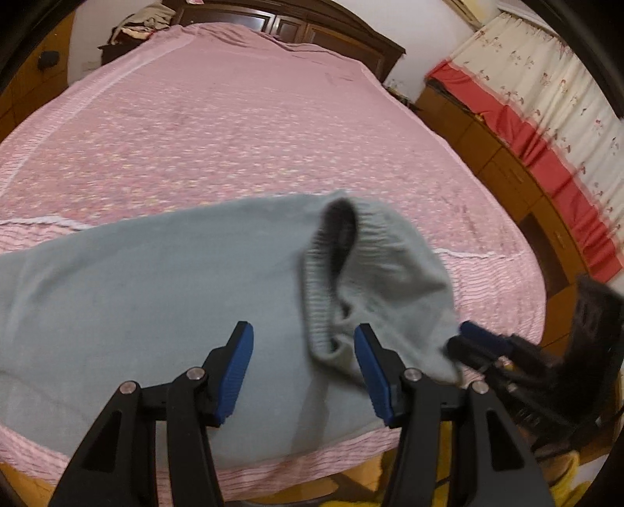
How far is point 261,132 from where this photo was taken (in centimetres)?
31.2

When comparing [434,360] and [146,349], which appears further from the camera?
[434,360]

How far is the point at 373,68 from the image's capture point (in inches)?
58.37

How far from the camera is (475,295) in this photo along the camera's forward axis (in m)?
0.30

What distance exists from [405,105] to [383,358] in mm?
2278

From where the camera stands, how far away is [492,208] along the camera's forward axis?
1.948 feet

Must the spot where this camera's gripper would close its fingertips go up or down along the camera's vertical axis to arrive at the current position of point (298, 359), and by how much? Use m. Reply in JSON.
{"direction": "down", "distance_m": 0.029}

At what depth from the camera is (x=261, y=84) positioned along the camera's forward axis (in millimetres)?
466

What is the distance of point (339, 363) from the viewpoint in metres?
0.15

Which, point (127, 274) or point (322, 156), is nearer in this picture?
point (127, 274)

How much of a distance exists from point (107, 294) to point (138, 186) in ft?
0.38

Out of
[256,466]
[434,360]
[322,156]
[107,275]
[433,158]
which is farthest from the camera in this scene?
[433,158]

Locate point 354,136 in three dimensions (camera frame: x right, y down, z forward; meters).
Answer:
(0.111, -0.272, 0.438)

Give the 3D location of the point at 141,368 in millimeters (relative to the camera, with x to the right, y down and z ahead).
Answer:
(-99, 62, 117)

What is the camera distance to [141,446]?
45 mm

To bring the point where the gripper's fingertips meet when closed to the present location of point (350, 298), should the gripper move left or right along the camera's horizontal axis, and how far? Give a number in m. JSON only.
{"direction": "right", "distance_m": 0.035}

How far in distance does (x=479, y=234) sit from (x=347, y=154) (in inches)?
13.32

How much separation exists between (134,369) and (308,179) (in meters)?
0.26

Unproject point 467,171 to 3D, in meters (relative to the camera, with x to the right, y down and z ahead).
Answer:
(0.668, -0.388, 0.741)

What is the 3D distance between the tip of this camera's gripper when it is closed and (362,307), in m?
0.06

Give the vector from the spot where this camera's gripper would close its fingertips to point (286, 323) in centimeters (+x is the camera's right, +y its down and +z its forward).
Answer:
(-1.0, 0.5, 4.2)

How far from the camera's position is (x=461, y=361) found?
0.15 m

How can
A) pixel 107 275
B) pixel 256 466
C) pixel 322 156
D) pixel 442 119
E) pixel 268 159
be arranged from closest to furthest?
pixel 256 466 < pixel 107 275 < pixel 268 159 < pixel 322 156 < pixel 442 119

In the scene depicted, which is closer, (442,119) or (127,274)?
(127,274)

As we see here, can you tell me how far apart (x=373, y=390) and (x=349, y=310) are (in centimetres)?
8.6

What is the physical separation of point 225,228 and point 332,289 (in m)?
0.10

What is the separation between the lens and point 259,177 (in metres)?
0.25
